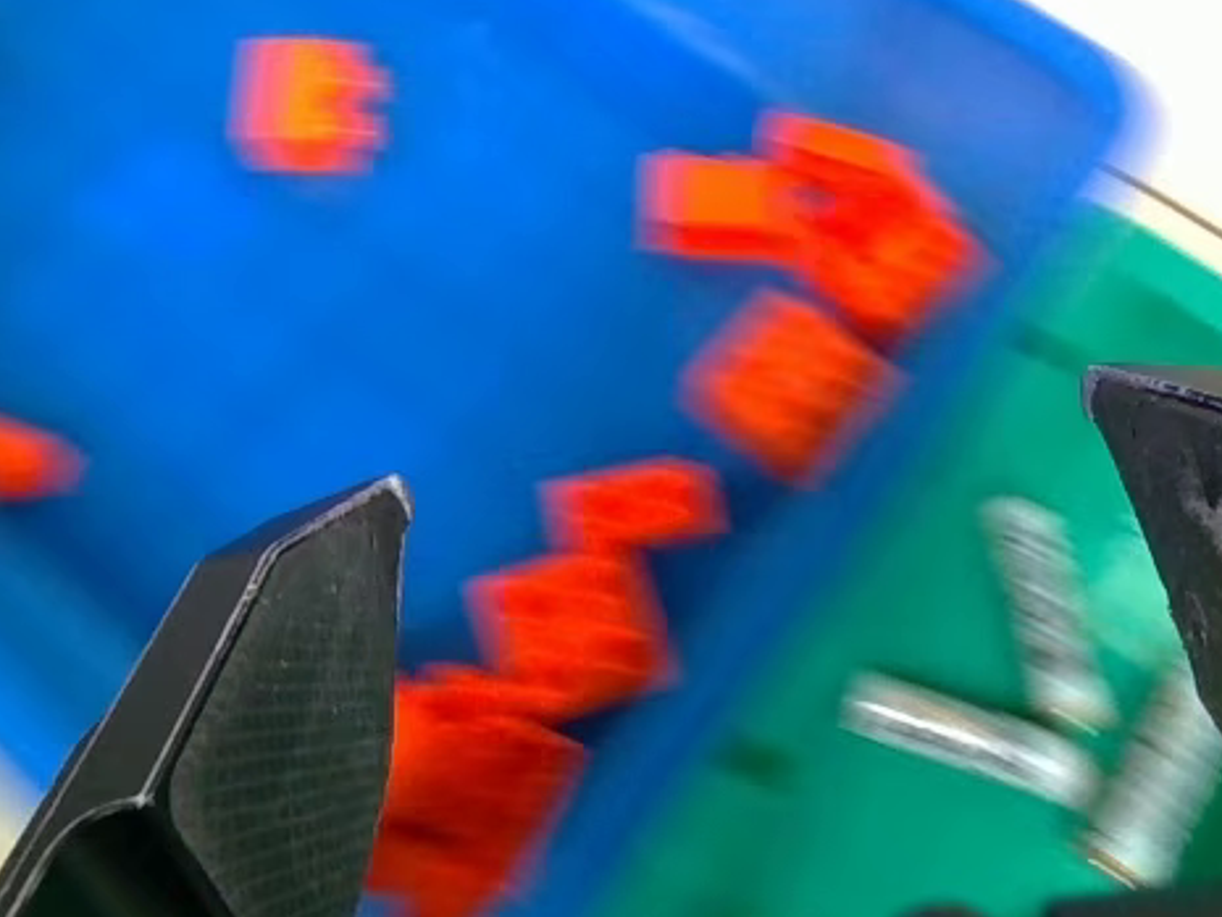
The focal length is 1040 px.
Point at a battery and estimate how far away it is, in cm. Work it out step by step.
Position in the image: (905, 715)
Edge pixels: (848, 696), (1097, 780)
Apparent size = √((1097 - 848)² + (780 - 696)²) = 263 px
True size ≈ 5.2 cm
Distance = focal length × true size / apparent size = 1040 × 5.2 / 263 = 20.6 cm
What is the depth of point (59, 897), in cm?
5.7
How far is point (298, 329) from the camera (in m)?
0.23
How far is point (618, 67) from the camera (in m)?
0.26
